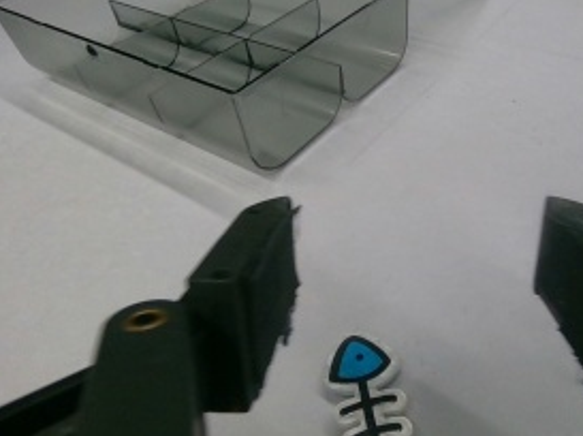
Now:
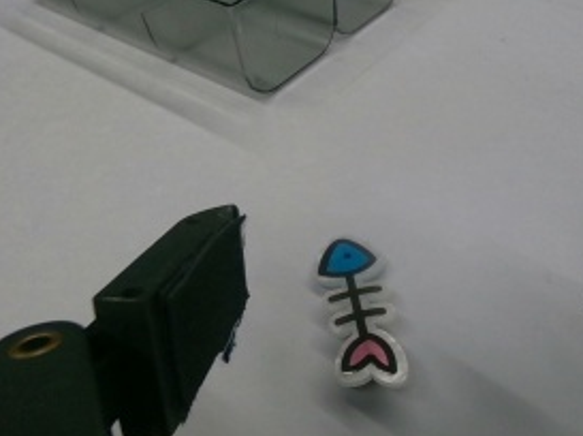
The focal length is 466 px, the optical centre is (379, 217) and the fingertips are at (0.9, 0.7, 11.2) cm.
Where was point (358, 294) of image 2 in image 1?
[372, 404]
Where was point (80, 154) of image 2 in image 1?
[86, 243]
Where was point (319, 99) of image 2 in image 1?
[327, 173]
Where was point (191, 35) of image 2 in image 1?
[197, 111]
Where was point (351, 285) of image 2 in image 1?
[364, 395]
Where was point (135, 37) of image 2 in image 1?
[143, 113]
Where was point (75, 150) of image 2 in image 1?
[82, 238]
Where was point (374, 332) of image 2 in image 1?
out of view
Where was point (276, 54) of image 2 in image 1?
[283, 127]
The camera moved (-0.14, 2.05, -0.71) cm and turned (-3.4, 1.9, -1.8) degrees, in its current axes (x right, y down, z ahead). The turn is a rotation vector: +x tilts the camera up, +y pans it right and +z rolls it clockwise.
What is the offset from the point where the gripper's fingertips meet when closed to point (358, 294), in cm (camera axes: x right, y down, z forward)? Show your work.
In image 1: (372, 404)
Lens distortion: small
Corrected for the turn = (372, 404) rotated by (3.4, -1.9, 1.8) degrees = (352, 372)
Parallax in y = 372 - 294 = 78 px
Pixels from centre = 372 - 217 = 155 px
Depth = (focal length × move down - pixels from centre × move ahead) / parallax = (466 × 2.05 - 155 × (-0.71)) / 78 = (955.3 - (-110.05)) / 78 = 1065.35 / 78 = 13.7 cm
Right of the camera = (x - centre x) × depth / focal length = (358 - 379) × 13.7 / 466 = -0.6 cm
Down from the camera = (y - centre y) × depth / focal length = (294 - 217) × 13.7 / 466 = 2.3 cm
From the fingertips = (right, down, depth) - fingertips = (-0.6, 2.3, 13.7) - (0.9, 0.7, 11.2) = (-1.5, 1.6, 2.5) cm
Between the fingers? no
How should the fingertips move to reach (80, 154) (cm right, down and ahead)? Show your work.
In image 1: (86, 243)
Lens distortion: small
Corrected for the turn = (86, 243) rotated by (3.4, -1.9, 1.8) degrees = (64, 206)
Parallax in y = 206 - 154 = 52 px
Pixels from centre = 206 - 217 = -11 px
Depth = (focal length × move down - pixels from centre × move ahead) / parallax = (466 × 2.05 - (-11) × (-0.71)) / 52 = (955.3 - 7.81) / 52 = 947.49 / 52 = 18.2 cm
Right of the camera = (x - centre x) × depth / focal length = (80 - 379) × 18.2 / 466 = -11.7 cm
Down from the camera = (y - centre y) × depth / focal length = (154 - 217) × 18.2 / 466 = -2.5 cm
From the fingertips = (right, down, depth) - fingertips = (-11.7, -2.5, 18.2) - (0.9, 0.7, 11.2) = (-12.6, -3.2, 7.0) cm
Between the fingers? no
